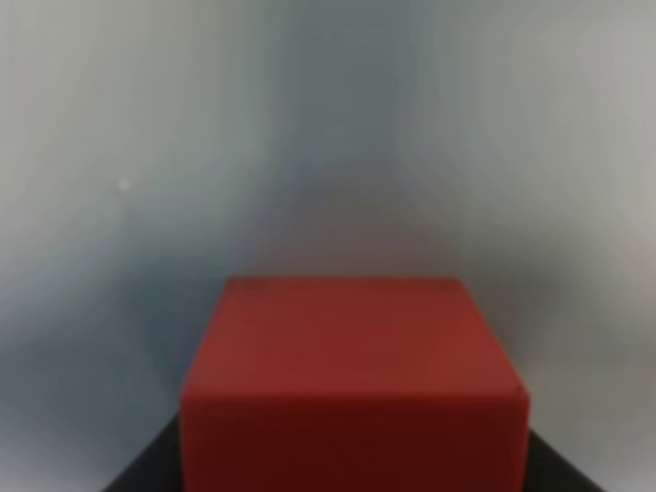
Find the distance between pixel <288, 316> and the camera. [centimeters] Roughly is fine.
11 cm

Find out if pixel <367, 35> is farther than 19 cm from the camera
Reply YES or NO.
NO

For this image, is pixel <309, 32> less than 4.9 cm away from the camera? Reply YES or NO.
NO

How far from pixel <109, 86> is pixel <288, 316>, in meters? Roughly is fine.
0.05 m

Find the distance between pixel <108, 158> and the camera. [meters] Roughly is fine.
0.12 m

